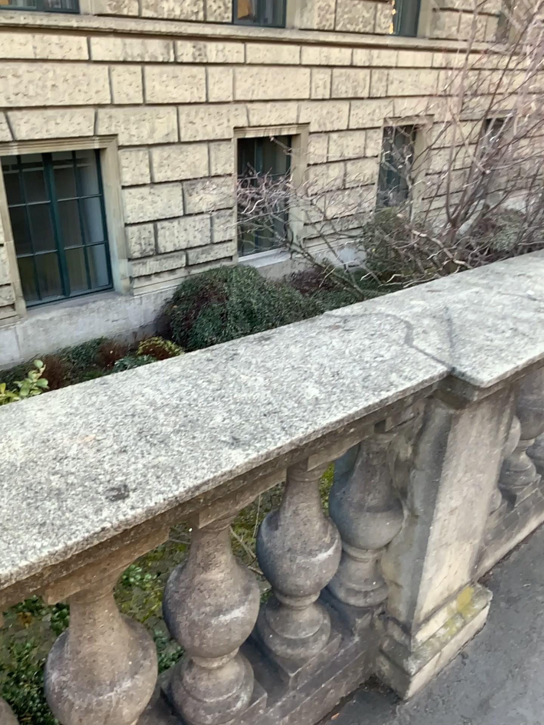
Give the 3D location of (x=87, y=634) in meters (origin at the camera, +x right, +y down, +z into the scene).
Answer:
(-0.31, 0.47, 1.01)

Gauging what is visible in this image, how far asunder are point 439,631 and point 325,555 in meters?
0.65

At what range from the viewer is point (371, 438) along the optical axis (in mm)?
1437

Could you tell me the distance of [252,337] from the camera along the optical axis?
3.91 ft

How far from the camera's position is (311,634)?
150cm

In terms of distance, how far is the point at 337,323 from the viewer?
129 cm

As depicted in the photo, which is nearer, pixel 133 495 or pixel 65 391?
pixel 133 495

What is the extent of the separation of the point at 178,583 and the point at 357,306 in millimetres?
725

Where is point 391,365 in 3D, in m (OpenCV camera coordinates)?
(0.23, 0.02, 1.13)

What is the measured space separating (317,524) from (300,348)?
432mm

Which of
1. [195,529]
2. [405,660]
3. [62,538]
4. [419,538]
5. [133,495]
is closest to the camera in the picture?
[62,538]

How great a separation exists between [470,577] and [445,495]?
670mm

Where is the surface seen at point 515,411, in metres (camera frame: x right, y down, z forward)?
(0.65, 0.15, 1.58)

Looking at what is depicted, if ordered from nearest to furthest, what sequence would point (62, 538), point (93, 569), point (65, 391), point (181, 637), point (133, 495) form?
point (62, 538) < point (133, 495) < point (93, 569) < point (65, 391) < point (181, 637)

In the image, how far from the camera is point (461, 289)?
1.59 m

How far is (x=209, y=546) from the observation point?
1164 mm

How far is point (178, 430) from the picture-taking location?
87cm

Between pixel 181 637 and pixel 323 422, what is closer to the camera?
pixel 323 422

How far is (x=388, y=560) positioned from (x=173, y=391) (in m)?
0.95

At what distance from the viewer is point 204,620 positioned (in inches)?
46.6

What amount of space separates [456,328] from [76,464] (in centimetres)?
88

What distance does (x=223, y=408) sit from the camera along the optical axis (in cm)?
94

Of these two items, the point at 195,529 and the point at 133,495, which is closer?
the point at 133,495
